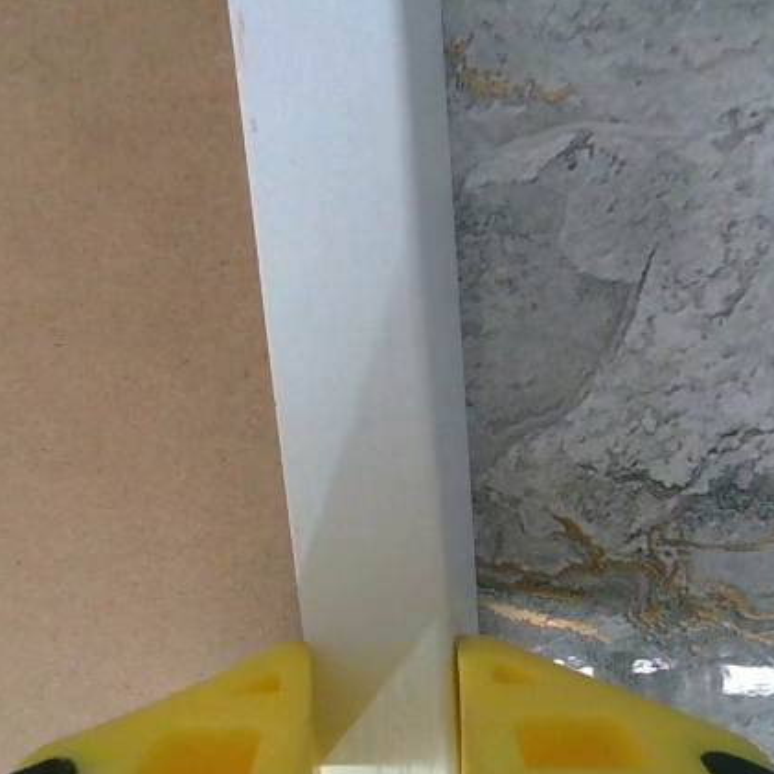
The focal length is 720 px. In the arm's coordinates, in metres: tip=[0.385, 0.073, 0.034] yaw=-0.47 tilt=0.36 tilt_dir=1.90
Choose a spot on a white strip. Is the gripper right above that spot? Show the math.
White strip: at (337, 43)
Spot straight below the gripper: (387, 678)
Offset right in the picture ≈ -0.003 m
Offset up in the picture ≈ 0.077 m
Picture right, in the arm's axes = (cos(yaw), sin(yaw)) = (cos(-0.47), sin(-0.47)) = (0.892, -0.453)
Picture up, in the arm's axes = (-sin(yaw), cos(yaw)) = (0.453, 0.892)
Move = offset right × picture right + offset up × picture up = -0.003 × (0.892, -0.453) + 0.077 × (0.453, 0.892) = (0.032, 0.070) m
New position = tip + move = (0.385, 0.073) + (0.032, 0.070) = (0.417, 0.143) m
Distance to move = √(0.032² + 0.070²) = 0.077 m
Lined up (within 0.02 m)? 0.077 ≥ 0.02, so no
